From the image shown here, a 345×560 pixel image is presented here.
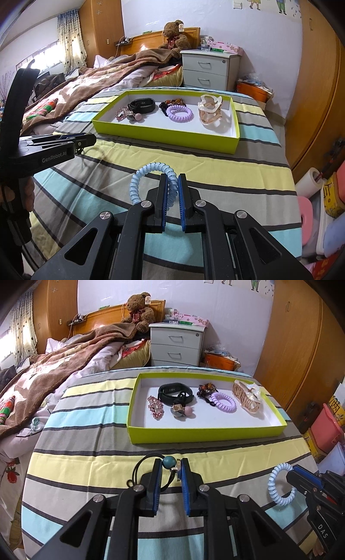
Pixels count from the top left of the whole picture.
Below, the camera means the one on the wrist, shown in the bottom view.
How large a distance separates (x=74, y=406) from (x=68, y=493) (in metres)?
0.181

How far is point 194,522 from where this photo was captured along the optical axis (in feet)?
0.375

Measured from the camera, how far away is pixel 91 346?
2.073 feet

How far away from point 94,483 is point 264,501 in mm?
220

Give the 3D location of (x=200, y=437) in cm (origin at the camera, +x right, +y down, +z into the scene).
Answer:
(4.0, 1.3, 17.4)

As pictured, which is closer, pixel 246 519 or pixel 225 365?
pixel 246 519

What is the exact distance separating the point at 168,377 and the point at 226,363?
3.412 ft

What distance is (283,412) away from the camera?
10.19 inches

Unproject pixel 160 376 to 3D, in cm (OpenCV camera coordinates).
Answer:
(-2.1, -10.5, 25.7)

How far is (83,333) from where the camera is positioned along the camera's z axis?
120.1 centimetres

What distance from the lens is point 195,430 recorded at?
159mm

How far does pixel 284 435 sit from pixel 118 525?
1.015 ft

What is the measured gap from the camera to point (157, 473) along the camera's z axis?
0.313 ft

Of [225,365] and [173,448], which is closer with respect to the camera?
[173,448]

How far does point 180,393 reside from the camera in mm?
208

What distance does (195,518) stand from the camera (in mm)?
117

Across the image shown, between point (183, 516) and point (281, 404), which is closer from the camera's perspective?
point (183, 516)

